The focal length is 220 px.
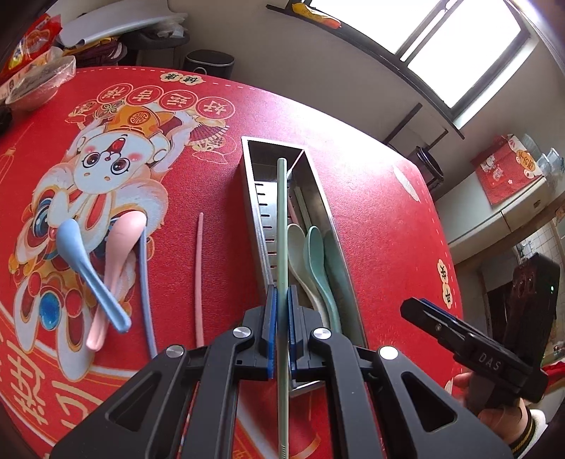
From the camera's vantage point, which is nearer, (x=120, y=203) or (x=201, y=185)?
(x=120, y=203)

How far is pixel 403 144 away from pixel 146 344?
165.8cm

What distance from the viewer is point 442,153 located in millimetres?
1245

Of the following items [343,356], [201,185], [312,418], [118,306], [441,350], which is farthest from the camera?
[441,350]

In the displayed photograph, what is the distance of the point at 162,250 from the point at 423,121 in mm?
1569

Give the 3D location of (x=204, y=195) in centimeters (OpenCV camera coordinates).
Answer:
(-8.8, -4.6, 23.7)

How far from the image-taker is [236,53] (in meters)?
0.796

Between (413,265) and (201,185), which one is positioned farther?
(413,265)

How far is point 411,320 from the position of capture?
0.139 m

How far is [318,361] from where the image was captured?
0.227 ft

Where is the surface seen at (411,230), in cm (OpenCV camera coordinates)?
(26.5, -0.9, 38.4)

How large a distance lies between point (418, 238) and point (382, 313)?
0.212 meters

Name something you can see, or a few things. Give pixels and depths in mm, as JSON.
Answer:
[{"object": "teal spoon", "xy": [318, 261], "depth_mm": 232}, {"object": "blue chopstick", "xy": [145, 290], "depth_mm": 162}, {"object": "pale green chopstick", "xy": [281, 226], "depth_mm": 130}, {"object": "red bench", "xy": [371, 198], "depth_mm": 368}, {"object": "steel tray", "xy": [316, 185], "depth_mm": 261}, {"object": "cream spoon", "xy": [300, 254], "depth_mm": 226}]

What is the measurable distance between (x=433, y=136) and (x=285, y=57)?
1.127m

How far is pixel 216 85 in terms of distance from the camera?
35.9 centimetres

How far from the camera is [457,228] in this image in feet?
4.236

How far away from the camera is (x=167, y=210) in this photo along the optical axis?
0.210 metres

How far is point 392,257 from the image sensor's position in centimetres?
32.0
